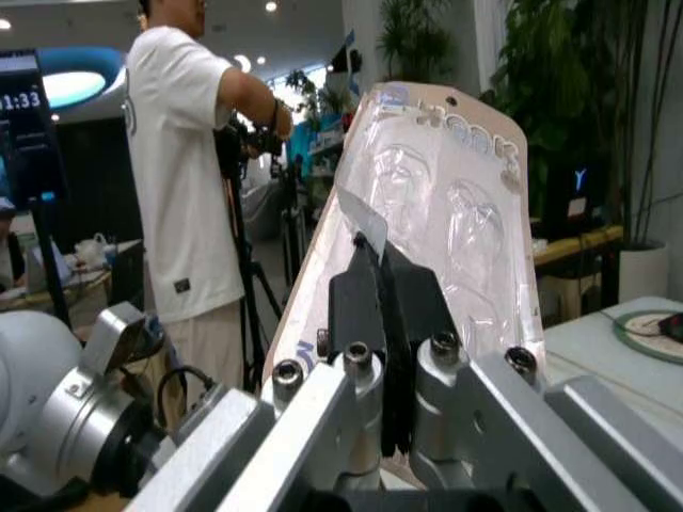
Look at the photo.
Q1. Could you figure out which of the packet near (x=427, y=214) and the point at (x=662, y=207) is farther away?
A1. point at (x=662, y=207)

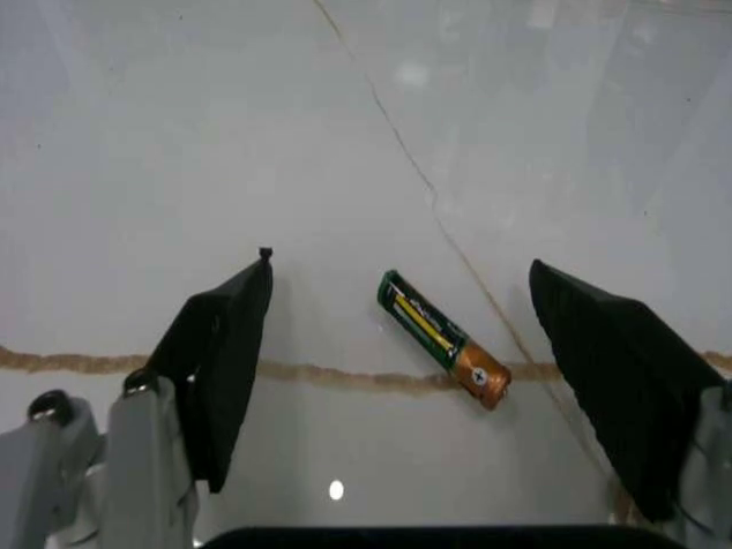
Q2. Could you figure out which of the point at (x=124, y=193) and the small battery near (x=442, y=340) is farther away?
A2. point at (x=124, y=193)

